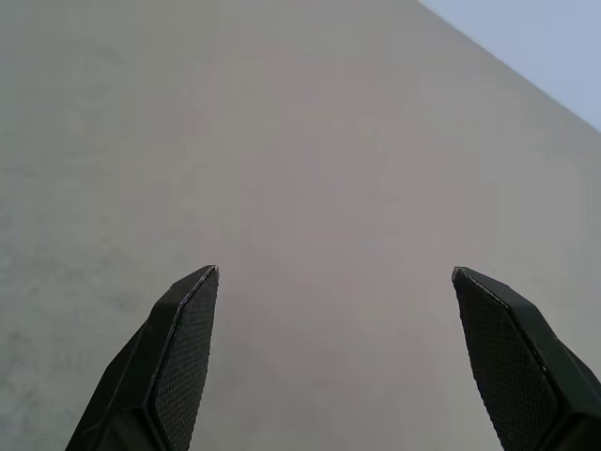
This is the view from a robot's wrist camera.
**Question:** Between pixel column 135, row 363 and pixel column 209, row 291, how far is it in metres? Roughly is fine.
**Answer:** 0.03

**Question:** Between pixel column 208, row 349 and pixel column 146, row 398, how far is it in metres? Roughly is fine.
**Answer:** 0.03

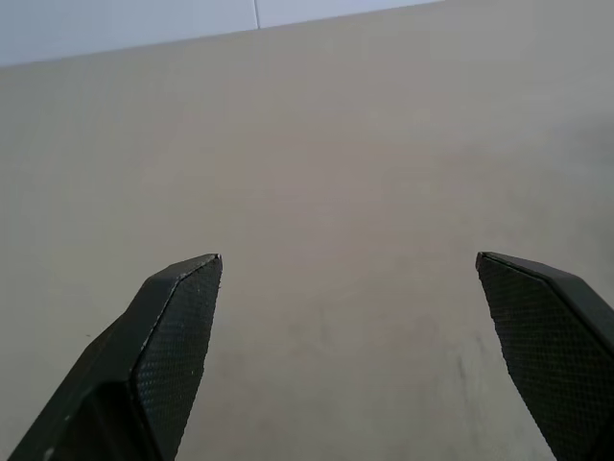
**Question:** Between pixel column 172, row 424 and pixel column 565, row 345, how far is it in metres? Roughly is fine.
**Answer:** 0.07

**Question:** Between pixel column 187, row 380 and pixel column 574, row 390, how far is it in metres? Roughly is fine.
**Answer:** 0.07

